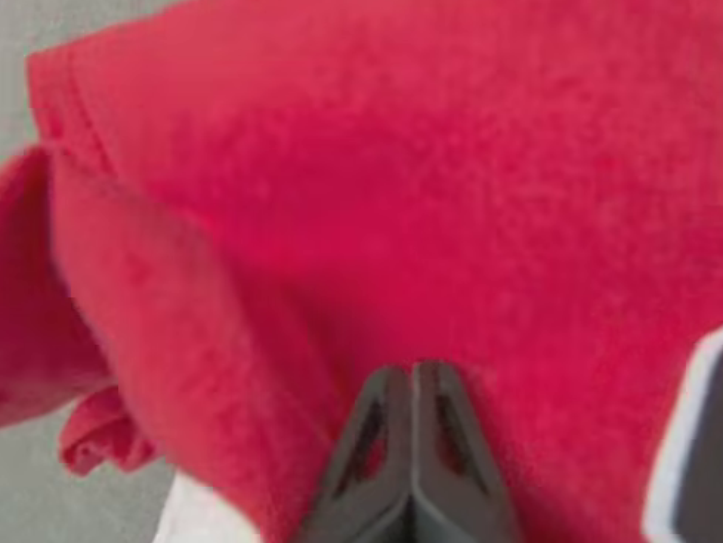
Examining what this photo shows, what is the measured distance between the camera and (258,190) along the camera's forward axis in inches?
4.53

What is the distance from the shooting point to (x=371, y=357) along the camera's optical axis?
107 millimetres

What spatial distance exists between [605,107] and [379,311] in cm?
4.1

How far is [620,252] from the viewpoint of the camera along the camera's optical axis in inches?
3.44

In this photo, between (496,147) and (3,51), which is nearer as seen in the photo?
(496,147)

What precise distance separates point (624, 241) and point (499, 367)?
2.3 centimetres

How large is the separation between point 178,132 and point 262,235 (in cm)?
2.4

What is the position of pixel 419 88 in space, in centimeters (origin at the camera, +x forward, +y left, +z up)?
(10.1, -0.8, 2.5)

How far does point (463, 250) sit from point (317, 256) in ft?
0.08

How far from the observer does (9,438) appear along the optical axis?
22.0cm

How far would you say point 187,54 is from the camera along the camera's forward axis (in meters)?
0.13

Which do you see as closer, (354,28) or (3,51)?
(354,28)

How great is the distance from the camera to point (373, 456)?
0.09 meters

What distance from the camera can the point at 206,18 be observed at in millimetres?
127

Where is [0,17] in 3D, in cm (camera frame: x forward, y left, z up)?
(30.8, 14.5, 10.2)

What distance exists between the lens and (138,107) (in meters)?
0.13

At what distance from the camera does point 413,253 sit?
0.10 meters

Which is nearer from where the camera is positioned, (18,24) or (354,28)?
(354,28)

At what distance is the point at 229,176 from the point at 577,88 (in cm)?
5.5

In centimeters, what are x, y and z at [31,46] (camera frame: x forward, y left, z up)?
(27.3, 11.8, 8.0)
